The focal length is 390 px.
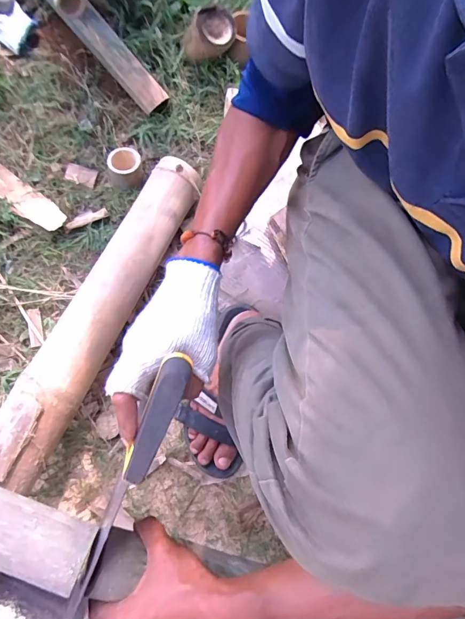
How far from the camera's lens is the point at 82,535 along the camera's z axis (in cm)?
40.1

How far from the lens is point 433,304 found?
0.268m

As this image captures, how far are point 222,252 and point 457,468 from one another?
25.6 cm

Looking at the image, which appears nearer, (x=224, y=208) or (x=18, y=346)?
(x=224, y=208)

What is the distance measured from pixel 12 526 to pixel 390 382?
38.9 centimetres

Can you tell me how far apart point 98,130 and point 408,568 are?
78.4 cm

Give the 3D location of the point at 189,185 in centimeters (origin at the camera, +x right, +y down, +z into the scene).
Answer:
(-7.6, -21.8, 67.2)

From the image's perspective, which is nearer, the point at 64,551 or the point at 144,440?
the point at 144,440

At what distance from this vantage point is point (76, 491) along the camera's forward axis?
602 mm

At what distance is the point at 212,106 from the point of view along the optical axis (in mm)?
776

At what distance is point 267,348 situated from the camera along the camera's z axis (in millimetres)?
367

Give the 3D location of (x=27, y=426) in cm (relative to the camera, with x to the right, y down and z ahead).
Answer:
(-25.8, 14.6, 47.9)

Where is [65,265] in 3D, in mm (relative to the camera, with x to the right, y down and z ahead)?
(-304, -82, 686)

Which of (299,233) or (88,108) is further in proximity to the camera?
(88,108)

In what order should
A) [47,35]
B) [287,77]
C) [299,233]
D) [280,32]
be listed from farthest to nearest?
[47,35]
[299,233]
[287,77]
[280,32]

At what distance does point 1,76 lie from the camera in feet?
2.182

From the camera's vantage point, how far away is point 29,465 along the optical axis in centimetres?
48.7

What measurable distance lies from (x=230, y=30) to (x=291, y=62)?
0.549m

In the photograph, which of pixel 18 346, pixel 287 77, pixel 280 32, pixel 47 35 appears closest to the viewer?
pixel 280 32

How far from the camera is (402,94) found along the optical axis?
0.222 metres

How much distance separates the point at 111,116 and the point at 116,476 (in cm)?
65.3

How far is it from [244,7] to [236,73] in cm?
14.0

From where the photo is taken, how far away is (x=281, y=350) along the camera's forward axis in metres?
0.332
